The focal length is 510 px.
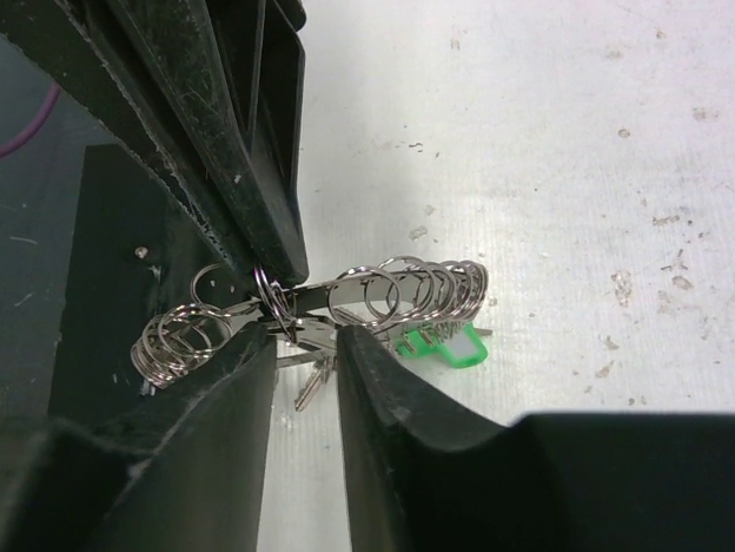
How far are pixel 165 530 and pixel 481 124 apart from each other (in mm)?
337

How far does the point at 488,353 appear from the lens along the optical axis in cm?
31.1

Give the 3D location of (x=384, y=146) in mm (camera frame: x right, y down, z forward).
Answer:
(11, -88, 351)

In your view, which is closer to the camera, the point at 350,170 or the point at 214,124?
the point at 214,124

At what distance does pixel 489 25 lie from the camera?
369mm

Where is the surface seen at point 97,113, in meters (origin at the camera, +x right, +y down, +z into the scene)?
(-0.061, -0.037, 0.110)

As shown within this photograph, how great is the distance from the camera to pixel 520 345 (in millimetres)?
312

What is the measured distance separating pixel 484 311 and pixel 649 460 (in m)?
0.288

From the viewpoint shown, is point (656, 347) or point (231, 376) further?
point (656, 347)

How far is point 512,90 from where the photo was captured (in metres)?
0.355

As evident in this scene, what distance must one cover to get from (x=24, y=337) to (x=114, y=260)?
84 millimetres

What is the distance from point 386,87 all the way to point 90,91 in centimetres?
28.2

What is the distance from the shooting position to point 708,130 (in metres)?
0.337

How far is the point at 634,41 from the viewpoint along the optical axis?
357 mm

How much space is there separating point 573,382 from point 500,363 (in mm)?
41

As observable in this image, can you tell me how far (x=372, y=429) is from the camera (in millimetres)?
80

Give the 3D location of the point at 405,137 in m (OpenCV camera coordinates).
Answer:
(0.025, -0.094, 0.352)

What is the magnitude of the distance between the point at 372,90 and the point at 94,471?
14.12 inches

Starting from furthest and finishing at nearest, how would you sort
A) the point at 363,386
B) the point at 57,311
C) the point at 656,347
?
the point at 57,311, the point at 656,347, the point at 363,386

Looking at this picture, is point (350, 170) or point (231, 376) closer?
point (231, 376)

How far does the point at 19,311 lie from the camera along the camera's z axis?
1.118 feet

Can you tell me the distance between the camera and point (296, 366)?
0.317 m

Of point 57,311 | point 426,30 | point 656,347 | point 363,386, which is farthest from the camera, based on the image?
point 426,30
